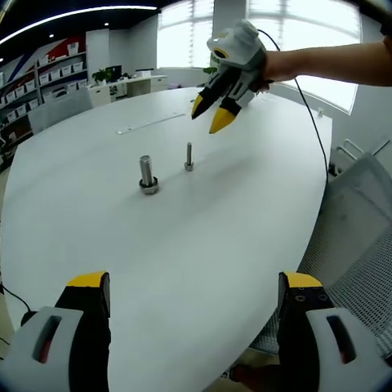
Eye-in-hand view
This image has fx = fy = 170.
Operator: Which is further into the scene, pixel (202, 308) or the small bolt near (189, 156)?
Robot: the small bolt near (189, 156)
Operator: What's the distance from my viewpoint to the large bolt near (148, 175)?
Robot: 27.3 cm
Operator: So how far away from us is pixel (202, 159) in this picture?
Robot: 38.7 cm
